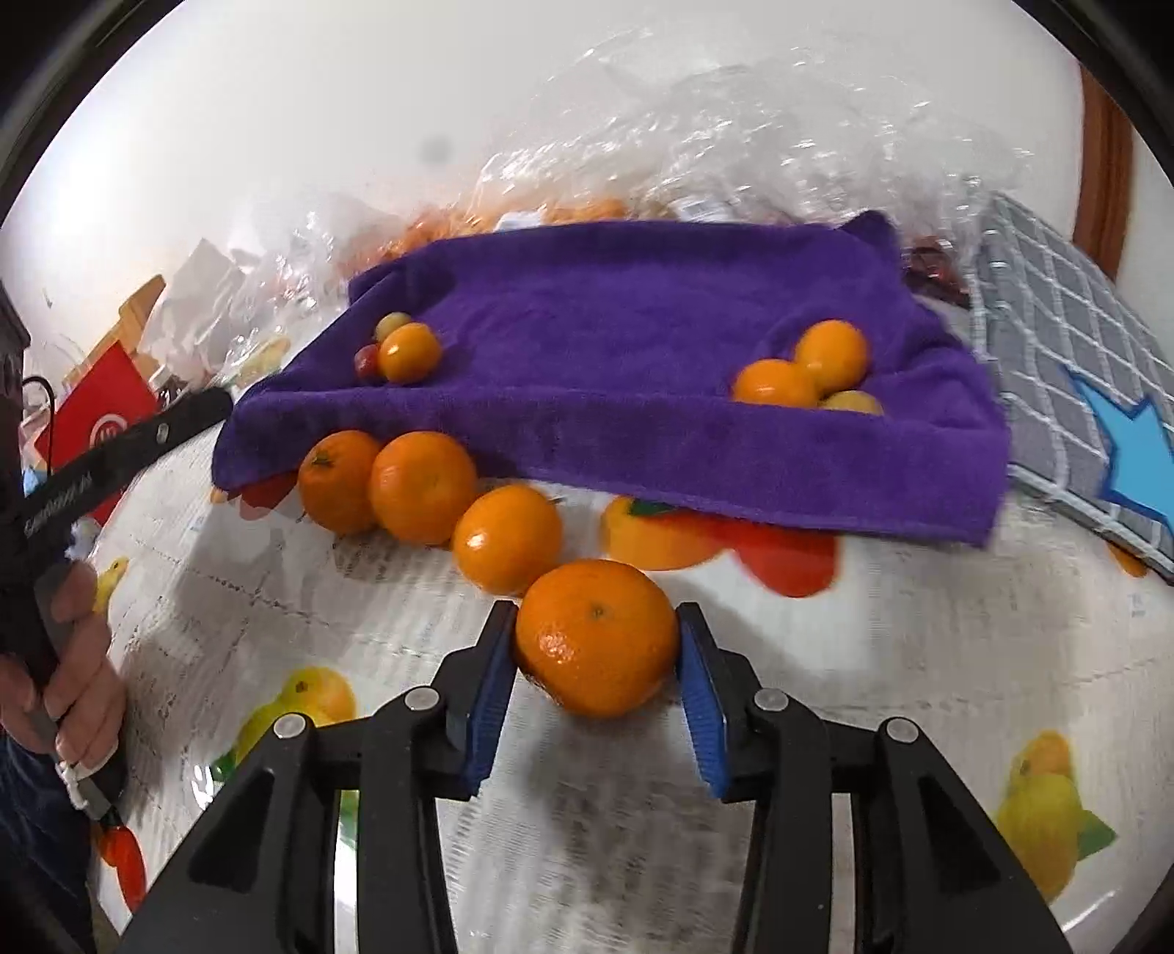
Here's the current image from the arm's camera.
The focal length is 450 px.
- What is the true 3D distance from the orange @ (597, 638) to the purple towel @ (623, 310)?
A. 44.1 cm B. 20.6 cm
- B
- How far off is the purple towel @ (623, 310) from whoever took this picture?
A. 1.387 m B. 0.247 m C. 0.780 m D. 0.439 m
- B
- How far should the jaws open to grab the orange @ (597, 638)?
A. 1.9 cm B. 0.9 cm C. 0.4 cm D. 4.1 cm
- D
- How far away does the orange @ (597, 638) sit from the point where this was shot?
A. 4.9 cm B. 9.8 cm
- B
